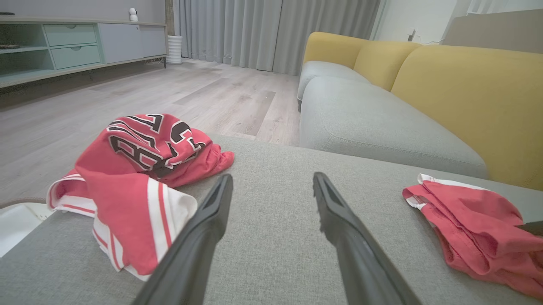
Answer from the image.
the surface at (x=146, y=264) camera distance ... 161 millimeters
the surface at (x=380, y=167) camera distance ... 405 millimeters
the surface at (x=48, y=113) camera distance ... 1191 millimeters
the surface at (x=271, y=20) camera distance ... 3187 millimeters
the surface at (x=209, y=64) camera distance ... 3343 millimeters
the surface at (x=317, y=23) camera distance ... 3148 millimeters
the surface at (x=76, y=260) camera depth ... 190 millimeters
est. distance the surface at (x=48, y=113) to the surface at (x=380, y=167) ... 1779 millimeters
